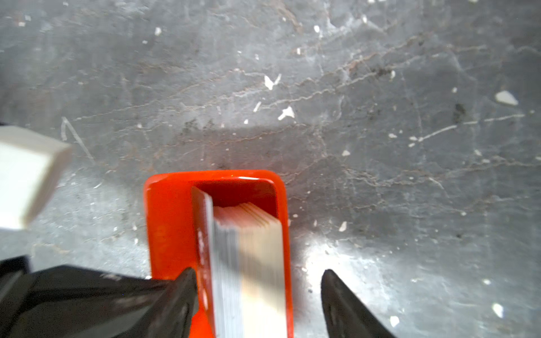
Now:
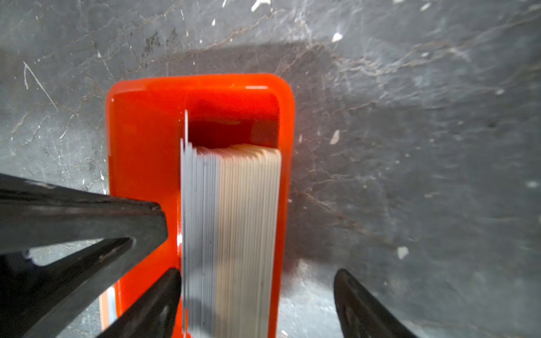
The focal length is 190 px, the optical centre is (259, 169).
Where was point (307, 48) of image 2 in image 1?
[322, 156]
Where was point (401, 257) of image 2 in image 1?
[393, 324]
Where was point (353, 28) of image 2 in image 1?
[358, 149]
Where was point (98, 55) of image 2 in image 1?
[138, 126]
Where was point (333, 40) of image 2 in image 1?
[343, 154]
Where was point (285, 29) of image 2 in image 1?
[305, 139]
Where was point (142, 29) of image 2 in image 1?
[182, 114]
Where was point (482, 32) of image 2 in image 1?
[450, 171]
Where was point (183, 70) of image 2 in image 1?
[217, 153]
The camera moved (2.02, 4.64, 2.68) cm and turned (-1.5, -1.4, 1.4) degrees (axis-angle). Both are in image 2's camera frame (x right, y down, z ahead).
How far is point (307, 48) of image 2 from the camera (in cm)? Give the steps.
Match in image 1: (322, 156)
Lens distortion: small, but non-square pixels can throw off triangulation
Depth ≈ 9.8 cm
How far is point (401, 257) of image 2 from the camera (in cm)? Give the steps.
Match in image 1: (393, 324)
Lens distortion: small, but non-square pixels can throw off triangulation
Depth ≈ 9.3 cm
